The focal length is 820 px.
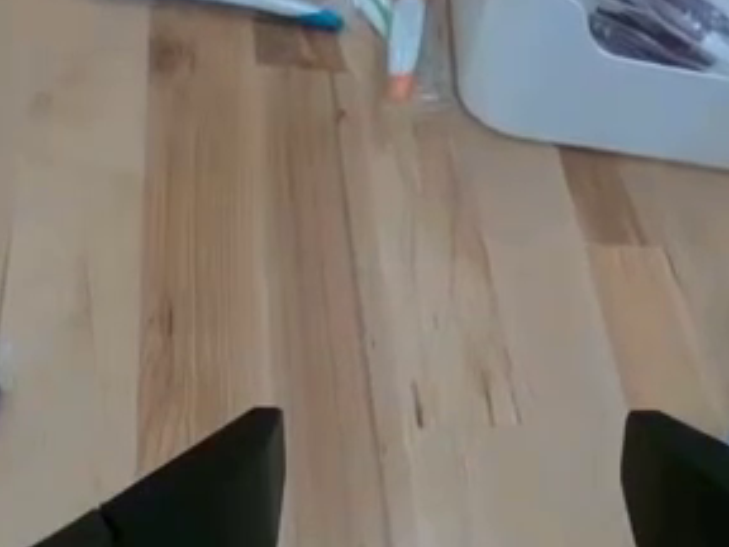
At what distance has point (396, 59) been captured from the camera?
1.163 ft

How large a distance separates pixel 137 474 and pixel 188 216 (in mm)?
98

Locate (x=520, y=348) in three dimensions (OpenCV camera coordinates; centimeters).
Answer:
(5.8, 2.8, 30.6)

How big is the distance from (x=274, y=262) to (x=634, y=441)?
0.211 metres

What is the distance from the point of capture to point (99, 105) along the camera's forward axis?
1.051 feet

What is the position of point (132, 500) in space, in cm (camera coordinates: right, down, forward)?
(-2.2, 2.1, 7.7)

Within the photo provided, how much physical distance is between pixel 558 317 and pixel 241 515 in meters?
0.250

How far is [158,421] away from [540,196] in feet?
0.598

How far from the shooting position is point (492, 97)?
344 millimetres

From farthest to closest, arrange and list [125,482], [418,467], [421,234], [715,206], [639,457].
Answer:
[715,206]
[421,234]
[418,467]
[125,482]
[639,457]

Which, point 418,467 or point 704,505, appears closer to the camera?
point 704,505

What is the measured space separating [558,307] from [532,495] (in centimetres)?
7.7

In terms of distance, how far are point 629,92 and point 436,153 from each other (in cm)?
8.1

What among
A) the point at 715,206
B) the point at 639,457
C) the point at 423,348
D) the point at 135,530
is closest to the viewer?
the point at 135,530

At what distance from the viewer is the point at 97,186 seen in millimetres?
301

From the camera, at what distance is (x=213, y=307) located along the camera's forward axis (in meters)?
0.287

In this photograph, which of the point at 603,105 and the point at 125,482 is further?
the point at 603,105

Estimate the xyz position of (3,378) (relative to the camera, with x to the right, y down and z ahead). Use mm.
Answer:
(-113, 33, 257)

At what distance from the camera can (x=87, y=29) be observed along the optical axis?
0.338 meters

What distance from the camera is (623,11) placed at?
354 mm

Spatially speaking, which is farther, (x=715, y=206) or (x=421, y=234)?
(x=715, y=206)

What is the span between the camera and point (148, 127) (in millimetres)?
320

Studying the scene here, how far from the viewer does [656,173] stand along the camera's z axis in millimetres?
370
